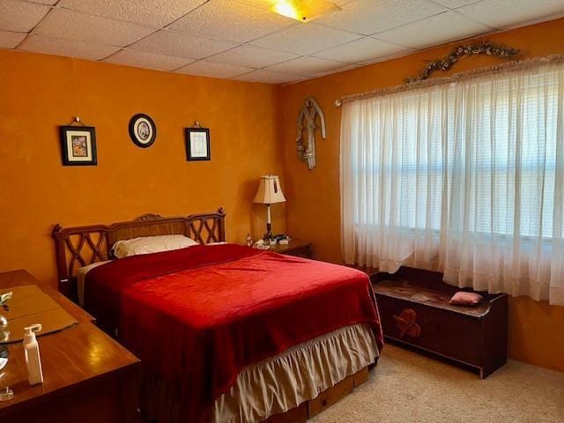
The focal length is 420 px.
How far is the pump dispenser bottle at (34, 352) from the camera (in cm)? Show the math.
Edge pixels: (28, 327), (36, 385)
Physical size ~ 19.0 cm
Size in the image = sqrt((36 - 28)**2 + (385 - 327)**2) = 59 px
Depth = focal length * physical size / size in the image = 420 * 19.0 / 59 = 135.3 cm
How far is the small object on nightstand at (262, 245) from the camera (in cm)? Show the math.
Edge pixels: (254, 243), (270, 247)
Physical size ~ 17.1 cm
Size in the image = sqrt((270 - 254)**2 + (247 - 243)**2) = 16 px
Depth = focal length * physical size / size in the image = 420 * 17.1 / 16 = 448.9 cm
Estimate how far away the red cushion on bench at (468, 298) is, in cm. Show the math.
Edge pixels: (450, 297), (481, 300)
Physical size ~ 22.6 cm
Size in the image = sqrt((481 - 450)**2 + (300 - 297)**2) = 31 px
Depth = focal length * physical size / size in the image = 420 * 22.6 / 31 = 306.2 cm
